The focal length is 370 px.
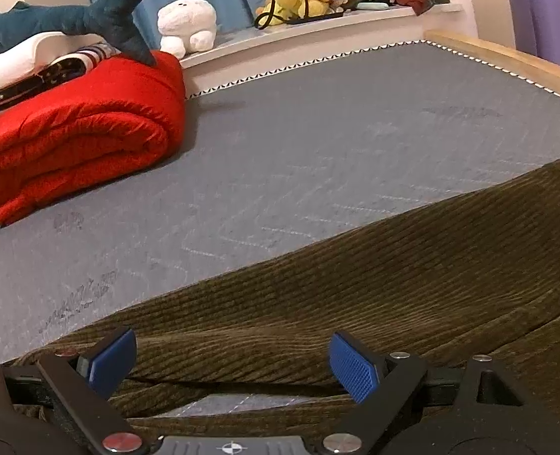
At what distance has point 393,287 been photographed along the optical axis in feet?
0.964

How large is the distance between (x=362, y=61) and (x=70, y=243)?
94.9cm

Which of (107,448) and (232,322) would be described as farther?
(232,322)

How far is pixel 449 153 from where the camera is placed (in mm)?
508

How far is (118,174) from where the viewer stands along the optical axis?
0.769m

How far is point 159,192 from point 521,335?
23.87 inches

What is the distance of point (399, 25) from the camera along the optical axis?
111.6 centimetres

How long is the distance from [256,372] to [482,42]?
1.073 m

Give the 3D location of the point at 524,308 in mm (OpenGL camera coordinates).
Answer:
(199, -61, -247)

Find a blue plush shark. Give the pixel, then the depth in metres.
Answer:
(38, 23), 0.721 metres

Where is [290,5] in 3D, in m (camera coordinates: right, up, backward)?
(0.062, 0.834, -1.224)

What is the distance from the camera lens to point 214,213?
53.8 cm

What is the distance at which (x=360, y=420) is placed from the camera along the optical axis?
65 mm

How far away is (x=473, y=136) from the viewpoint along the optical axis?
530 mm

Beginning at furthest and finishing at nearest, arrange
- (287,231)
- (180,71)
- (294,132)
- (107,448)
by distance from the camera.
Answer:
1. (180,71)
2. (294,132)
3. (287,231)
4. (107,448)

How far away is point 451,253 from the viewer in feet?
0.968

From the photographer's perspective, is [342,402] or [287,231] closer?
[342,402]

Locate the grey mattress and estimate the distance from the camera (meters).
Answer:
(287,152), 0.642 meters

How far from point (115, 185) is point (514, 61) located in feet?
3.214

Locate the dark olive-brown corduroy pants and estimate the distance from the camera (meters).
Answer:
[411,272], 0.296 meters

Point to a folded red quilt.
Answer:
(87, 137)
